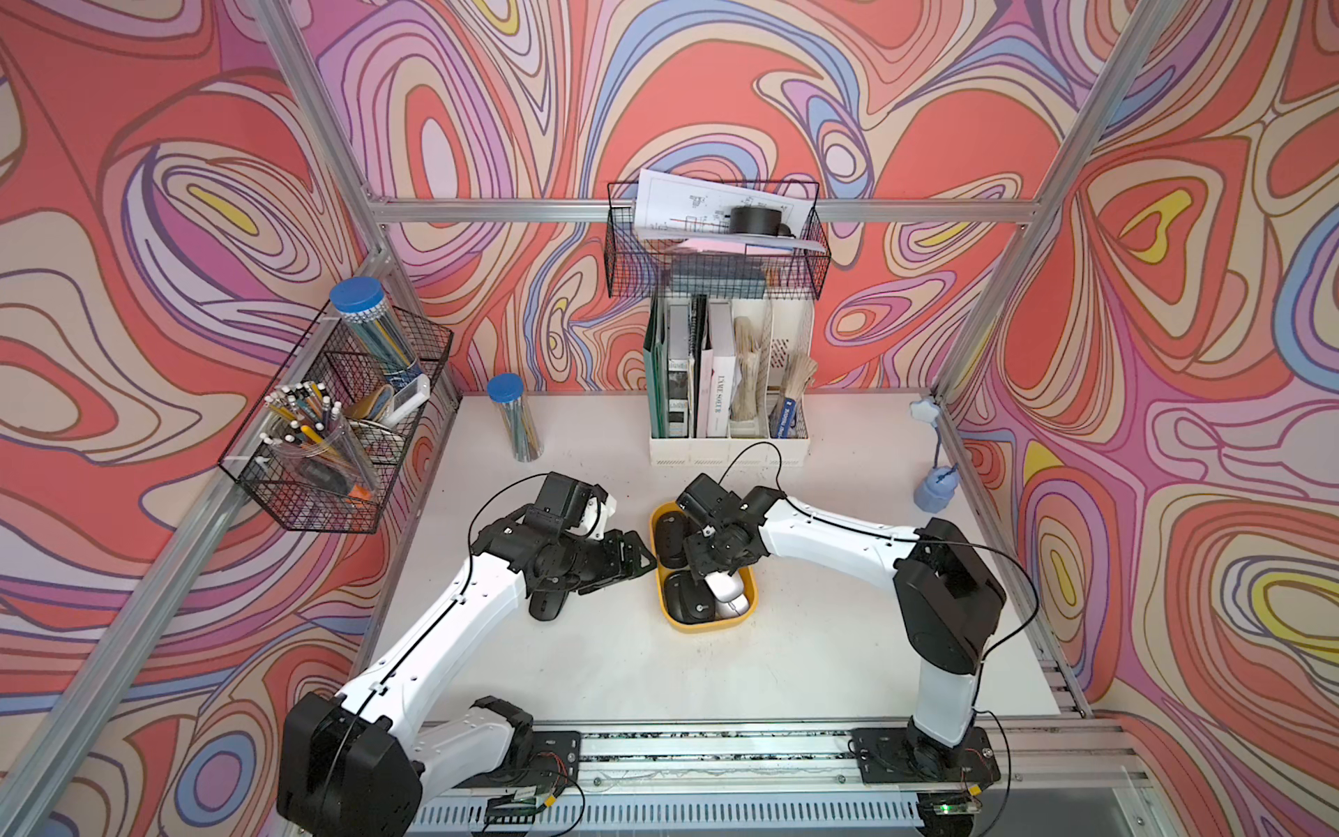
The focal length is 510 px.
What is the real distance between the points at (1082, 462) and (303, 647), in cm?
126.3
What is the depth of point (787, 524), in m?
0.606
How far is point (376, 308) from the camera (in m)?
0.719
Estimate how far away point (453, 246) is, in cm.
97.9
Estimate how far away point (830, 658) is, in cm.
85.8
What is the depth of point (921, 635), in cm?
50.2
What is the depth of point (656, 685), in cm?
82.3
